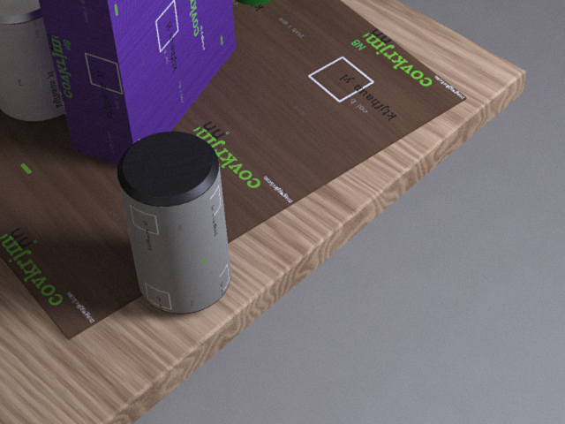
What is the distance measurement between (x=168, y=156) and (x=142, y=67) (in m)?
0.13

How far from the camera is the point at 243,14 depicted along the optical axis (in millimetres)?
1088

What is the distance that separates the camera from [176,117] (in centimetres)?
99.5

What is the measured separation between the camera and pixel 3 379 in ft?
2.78

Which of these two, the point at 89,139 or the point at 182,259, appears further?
the point at 89,139

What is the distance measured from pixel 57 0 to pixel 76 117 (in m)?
0.12

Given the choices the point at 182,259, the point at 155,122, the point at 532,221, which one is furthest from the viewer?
the point at 532,221

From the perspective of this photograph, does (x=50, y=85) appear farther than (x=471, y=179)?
No

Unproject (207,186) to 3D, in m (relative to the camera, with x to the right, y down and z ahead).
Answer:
(-0.047, -0.016, 0.794)

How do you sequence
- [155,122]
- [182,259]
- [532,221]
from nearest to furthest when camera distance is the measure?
1. [182,259]
2. [155,122]
3. [532,221]

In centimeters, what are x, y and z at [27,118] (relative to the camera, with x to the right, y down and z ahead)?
(-20.4, -7.5, 100.1)

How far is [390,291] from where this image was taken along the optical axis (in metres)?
1.71

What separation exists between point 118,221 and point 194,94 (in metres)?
0.14

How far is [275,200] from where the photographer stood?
0.94m

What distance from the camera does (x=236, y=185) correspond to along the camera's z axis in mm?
955

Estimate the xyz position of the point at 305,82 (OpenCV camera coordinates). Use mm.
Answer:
(19, -106, 1028)

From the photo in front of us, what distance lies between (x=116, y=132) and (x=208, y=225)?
163 millimetres

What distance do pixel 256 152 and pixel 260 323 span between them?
735 millimetres

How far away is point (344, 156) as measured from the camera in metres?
0.97

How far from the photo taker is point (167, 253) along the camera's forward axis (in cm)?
82.1

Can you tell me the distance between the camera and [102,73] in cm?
89.9

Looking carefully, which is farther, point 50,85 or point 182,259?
point 50,85

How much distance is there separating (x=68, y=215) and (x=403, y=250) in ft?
2.90
